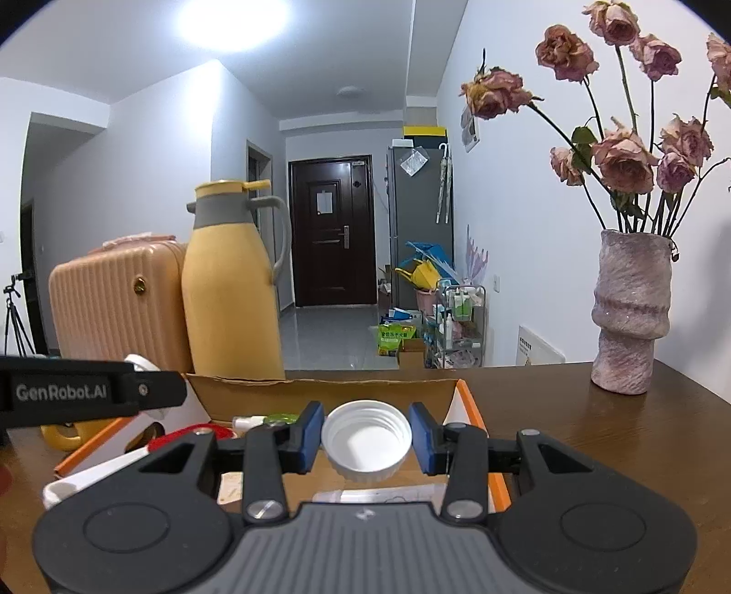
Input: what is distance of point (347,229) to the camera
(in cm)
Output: Looks like 449.2cm.
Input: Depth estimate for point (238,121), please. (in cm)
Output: About 275.9cm.
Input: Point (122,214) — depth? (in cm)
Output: About 243.5cm.
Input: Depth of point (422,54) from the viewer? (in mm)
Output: About 2138mm.
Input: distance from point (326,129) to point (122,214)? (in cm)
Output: Somewhere around 296.8cm.
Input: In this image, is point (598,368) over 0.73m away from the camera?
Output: no
